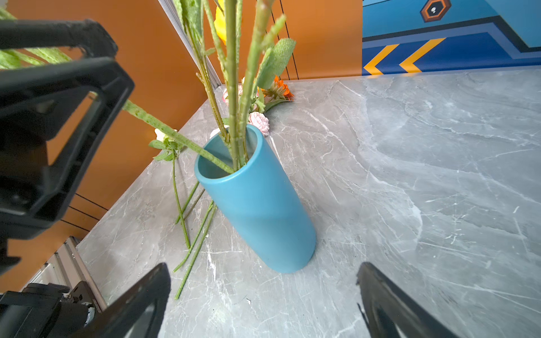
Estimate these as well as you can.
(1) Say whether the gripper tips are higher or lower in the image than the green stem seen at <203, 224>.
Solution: lower
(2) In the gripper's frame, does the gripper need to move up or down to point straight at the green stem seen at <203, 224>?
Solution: down
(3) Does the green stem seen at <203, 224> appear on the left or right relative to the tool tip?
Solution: left
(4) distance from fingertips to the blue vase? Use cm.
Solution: 7.9 centimetres
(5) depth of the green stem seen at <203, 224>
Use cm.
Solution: 41.4 centimetres
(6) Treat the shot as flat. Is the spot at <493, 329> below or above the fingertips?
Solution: below
